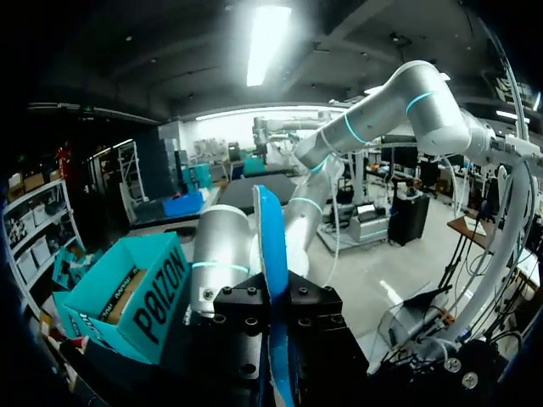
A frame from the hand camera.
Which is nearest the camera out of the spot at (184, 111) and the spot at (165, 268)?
The spot at (165, 268)
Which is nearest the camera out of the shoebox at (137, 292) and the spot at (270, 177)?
The shoebox at (137, 292)
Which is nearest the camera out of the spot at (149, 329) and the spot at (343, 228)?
The spot at (149, 329)
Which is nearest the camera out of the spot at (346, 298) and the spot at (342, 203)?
The spot at (346, 298)
